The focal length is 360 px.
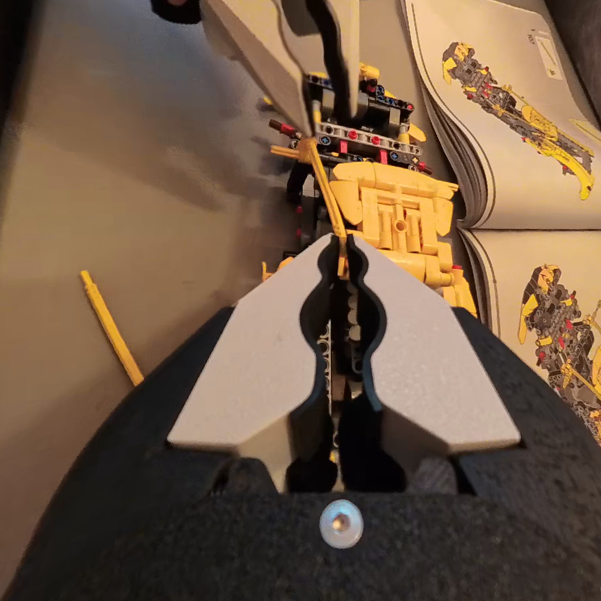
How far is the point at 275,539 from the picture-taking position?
0.168ft

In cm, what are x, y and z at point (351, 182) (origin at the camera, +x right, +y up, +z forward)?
(2.6, 5.7, 16.7)

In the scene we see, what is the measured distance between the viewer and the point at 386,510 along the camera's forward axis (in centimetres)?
5.2

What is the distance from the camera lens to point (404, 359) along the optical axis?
7.8cm

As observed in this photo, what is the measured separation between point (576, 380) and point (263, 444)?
0.283 meters

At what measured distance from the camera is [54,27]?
0.722ft

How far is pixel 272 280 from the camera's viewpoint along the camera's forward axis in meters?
0.108

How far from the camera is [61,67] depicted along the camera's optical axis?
0.216 m

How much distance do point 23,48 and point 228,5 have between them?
0.499 ft

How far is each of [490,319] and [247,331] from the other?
0.202 meters

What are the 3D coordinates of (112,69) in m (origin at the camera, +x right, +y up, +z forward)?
(-0.109, 0.139, 0.223)

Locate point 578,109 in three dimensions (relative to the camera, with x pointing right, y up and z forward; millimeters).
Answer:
(289, 198, 321)

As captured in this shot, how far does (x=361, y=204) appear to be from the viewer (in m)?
0.165

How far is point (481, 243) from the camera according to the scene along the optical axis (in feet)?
0.794

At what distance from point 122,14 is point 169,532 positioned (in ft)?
0.959

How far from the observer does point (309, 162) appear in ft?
0.626
